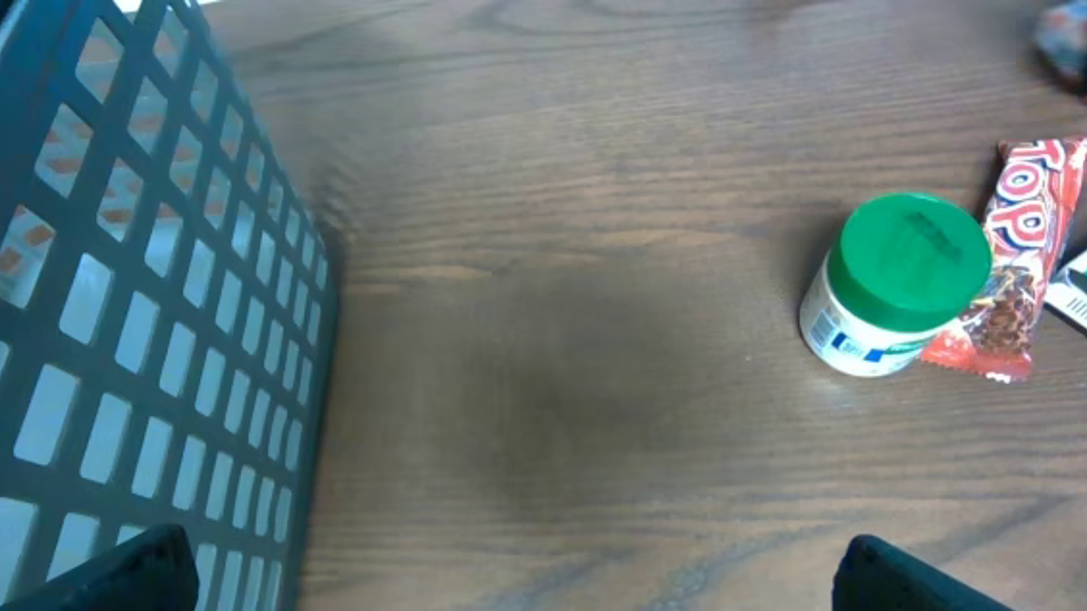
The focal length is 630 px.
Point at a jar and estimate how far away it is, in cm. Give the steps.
Pixel: (901, 278)
Edges: (816, 354), (961, 209)
Size in the image = √((961 - 816)² + (354 - 209)²) = 205 px
Real size ≈ 9.9 cm
Distance = focal length · real size / size in the image = 630 · 9.9 / 205 = 30.4 cm
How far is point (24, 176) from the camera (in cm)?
16.2
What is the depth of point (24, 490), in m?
0.158
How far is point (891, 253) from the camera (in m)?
0.291
